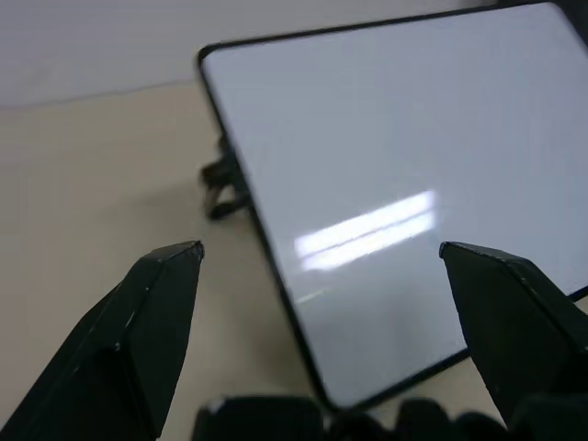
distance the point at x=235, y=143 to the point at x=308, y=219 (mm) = 52
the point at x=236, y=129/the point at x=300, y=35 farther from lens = point at x=300, y=35
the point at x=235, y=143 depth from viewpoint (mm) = 181
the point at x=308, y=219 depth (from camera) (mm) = 177
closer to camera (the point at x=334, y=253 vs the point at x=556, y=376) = point at x=556, y=376
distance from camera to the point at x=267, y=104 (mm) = 193
